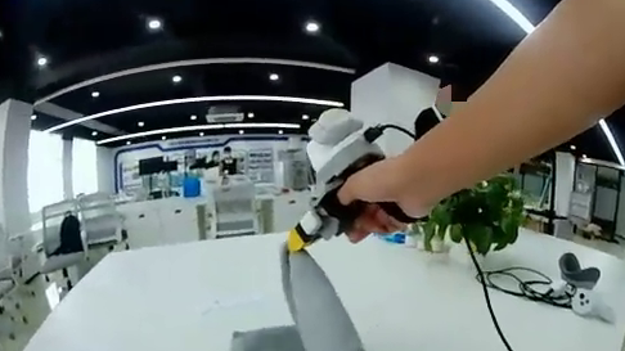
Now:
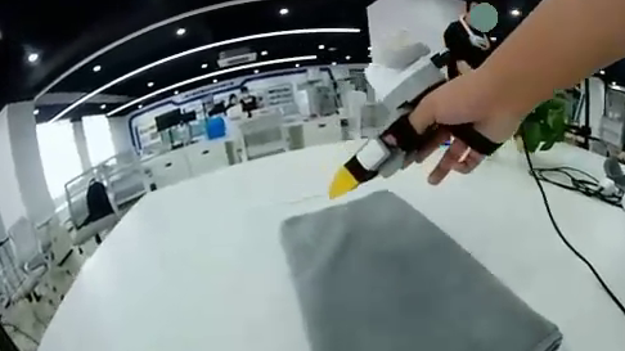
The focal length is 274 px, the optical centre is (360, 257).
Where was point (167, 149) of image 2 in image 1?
[145, 195]
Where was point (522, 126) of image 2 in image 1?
[474, 231]
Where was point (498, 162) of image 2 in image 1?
[448, 265]
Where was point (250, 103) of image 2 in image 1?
[230, 164]
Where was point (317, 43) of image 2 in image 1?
[301, 112]
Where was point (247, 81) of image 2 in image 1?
[231, 140]
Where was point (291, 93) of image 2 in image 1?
[271, 159]
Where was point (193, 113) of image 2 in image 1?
[175, 163]
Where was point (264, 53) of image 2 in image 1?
[250, 115]
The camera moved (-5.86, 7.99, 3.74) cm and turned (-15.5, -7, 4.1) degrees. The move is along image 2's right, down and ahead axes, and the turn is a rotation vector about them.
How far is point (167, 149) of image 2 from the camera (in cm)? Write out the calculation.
In image 1: (145, 195)
Lens distortion: too large to triangulate
Depth ≈ 435.8 cm
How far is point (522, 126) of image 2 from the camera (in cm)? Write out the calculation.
In image 1: (474, 231)
Lens distortion: too large to triangulate
Depth ≈ 60.9 cm
